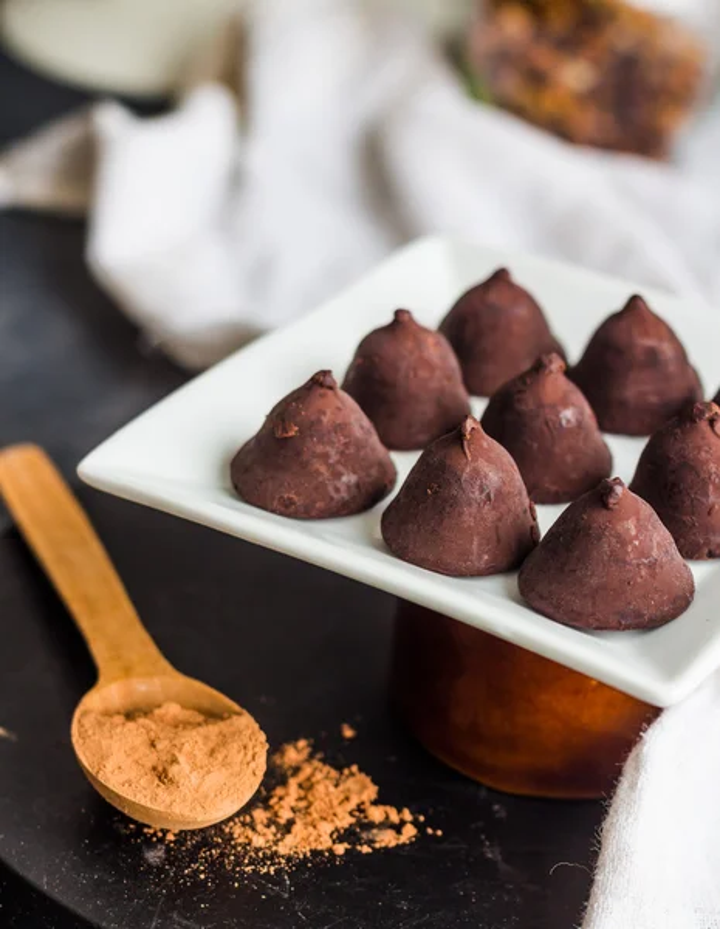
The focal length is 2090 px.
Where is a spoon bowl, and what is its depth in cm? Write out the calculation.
Location: (143, 703)
Opposite edges: (113, 682), (219, 821)
Span in pixels = sqrt((219 - 113)^2 + (821 - 682)^2) = 175 px
Actual span: about 3.6 cm
Distance from the camera = focal length * actual span / span in pixels = 2090 * 3.6 / 175 = 43.0 cm
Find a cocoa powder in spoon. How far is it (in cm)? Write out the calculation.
Location: (175, 756)
Opposite edges: (85, 748), (264, 765)
Span in pixels = sqrt((264 - 85)^2 + (765 - 748)^2) = 180 px
Actual span: about 3.5 cm
Distance from the camera = focal length * actual span / span in pixels = 2090 * 3.5 / 180 = 40.6 cm
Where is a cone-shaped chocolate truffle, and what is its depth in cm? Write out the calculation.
Location: (607, 565)
Opposite edges: (527, 561), (689, 570)
Span in pixels = sqrt((689 - 527)^2 + (570 - 561)^2) = 162 px
Actual span: about 3.1 cm
Distance from the camera = focal length * actual span / span in pixels = 2090 * 3.1 / 162 = 40.0 cm
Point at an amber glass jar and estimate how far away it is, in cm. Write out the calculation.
Location: (510, 709)
Opposite edges: (395, 654), (621, 762)
Span in pixels = sqrt((621 - 395)^2 + (762 - 654)^2) = 250 px
Actual span: about 5.0 cm
Distance from the camera = focal length * actual span / span in pixels = 2090 * 5.0 / 250 = 41.8 cm
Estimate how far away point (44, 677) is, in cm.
44.4
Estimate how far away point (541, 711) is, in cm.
41.5
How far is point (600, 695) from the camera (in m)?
0.411
